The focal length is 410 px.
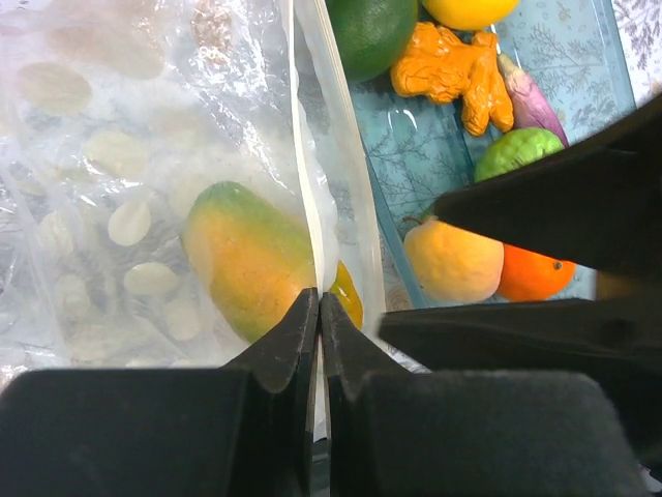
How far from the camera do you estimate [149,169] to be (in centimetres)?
27.2

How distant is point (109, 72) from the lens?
0.871 feet

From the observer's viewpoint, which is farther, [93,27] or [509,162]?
[509,162]

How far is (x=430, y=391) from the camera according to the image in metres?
0.03

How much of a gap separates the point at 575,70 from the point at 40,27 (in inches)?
18.51

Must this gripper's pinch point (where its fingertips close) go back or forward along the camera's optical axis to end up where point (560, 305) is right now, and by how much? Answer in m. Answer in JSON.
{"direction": "back", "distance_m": 0.040}

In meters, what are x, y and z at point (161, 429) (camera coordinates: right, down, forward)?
(-0.012, 0.014, 0.031)

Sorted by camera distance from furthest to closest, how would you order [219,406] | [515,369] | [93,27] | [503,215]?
[93,27], [503,215], [515,369], [219,406]

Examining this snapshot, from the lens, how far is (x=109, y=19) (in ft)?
0.87

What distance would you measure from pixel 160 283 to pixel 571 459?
0.926 feet

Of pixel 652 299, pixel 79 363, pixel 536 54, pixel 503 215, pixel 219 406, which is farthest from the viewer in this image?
pixel 536 54

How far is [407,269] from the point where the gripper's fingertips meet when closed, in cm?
22.0

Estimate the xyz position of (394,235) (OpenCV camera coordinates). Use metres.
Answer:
(0.062, -0.015, 0.354)

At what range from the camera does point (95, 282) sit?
10.74 inches

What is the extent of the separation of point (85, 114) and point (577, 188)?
282 mm

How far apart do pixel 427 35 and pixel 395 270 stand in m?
0.19

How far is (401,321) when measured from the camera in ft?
0.47

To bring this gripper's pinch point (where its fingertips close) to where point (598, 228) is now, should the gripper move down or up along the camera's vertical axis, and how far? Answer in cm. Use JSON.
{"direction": "up", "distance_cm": 2.8}

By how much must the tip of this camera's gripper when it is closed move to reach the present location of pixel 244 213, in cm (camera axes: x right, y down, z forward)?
(-3.6, -3.6, 4.2)

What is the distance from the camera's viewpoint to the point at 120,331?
283 millimetres

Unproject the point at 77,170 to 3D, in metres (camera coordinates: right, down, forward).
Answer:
(-0.158, -0.053, 0.259)

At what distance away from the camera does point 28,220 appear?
0.26 m

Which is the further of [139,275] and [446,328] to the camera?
[139,275]

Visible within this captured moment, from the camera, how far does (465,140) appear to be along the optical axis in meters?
0.37

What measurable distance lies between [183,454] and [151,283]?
0.890 ft

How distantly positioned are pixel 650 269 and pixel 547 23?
1.186 feet

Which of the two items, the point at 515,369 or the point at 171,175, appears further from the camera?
the point at 171,175
